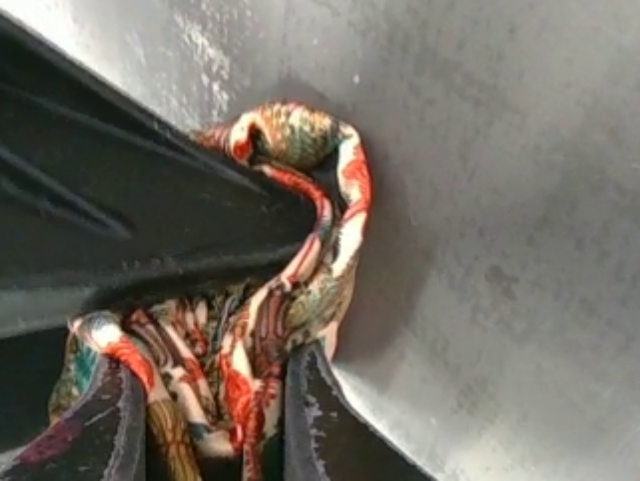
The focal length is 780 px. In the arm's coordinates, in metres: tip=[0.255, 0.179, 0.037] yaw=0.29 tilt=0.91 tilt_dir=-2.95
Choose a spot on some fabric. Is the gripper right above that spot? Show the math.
Fabric: at (206, 356)
Spot straight below the gripper: (340, 284)
Error right in the picture ≈ 0.005 m (measured in the arm's xy plane; from this camera angle, the point appears left of the landing spot)
Error up in the picture ≈ 0.013 m (measured in the arm's xy plane; from this camera angle, the point appears below the landing spot)
Picture right, in the arm's axes = (cos(yaw), sin(yaw)) = (cos(0.29), sin(0.29)) = (0.958, 0.286)
Picture up, in the arm's axes = (-sin(yaw), cos(yaw)) = (-0.286, 0.958)
Move = error right · picture right + error up · picture up = 0.005 · (0.958, 0.286) + 0.013 · (-0.286, 0.958) = (0.001, 0.014) m
New position = tip + move = (0.255, 0.179) + (0.001, 0.014) = (0.256, 0.193) m
Length of the move = √(0.001² + 0.014²) = 0.014 m
Lined up (within 0.02 m)? 0.014 < 0.02, so yes
